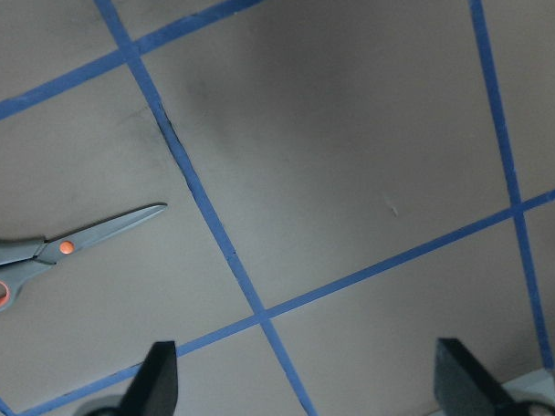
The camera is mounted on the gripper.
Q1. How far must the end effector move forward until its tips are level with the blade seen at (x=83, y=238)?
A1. Around 0.17 m

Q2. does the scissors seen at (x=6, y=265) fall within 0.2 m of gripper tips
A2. No

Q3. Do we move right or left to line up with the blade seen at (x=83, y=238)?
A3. Left

